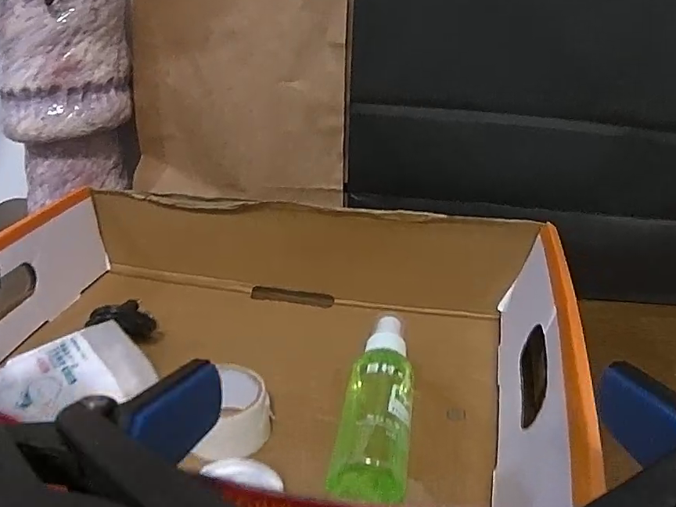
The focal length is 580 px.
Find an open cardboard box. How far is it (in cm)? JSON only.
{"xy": [325, 239], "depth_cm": 37.1}
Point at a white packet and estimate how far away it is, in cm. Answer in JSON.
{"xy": [55, 368], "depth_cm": 22.6}
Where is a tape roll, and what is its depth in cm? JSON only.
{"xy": [243, 408], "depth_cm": 24.7}
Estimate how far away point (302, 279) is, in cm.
38.5
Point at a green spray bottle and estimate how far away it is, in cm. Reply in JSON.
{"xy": [374, 419], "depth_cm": 23.9}
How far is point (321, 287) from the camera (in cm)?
38.6
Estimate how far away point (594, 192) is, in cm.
38.3
